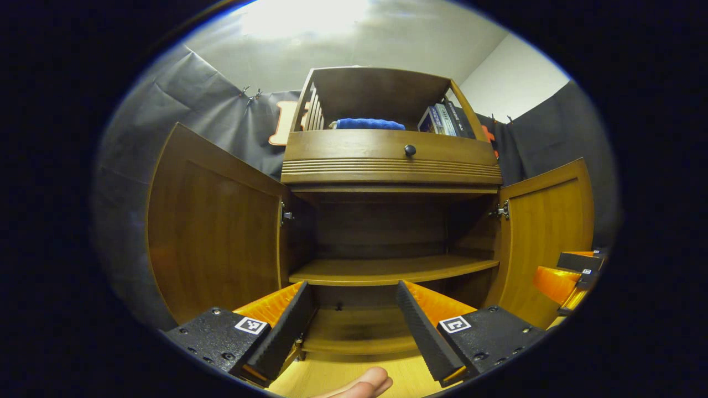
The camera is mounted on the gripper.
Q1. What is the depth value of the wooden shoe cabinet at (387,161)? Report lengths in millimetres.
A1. 354

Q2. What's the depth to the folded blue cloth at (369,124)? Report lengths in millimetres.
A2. 403

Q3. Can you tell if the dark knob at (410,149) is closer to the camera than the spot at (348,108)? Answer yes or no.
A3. yes

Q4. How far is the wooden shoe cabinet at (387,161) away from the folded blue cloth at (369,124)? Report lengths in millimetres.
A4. 137

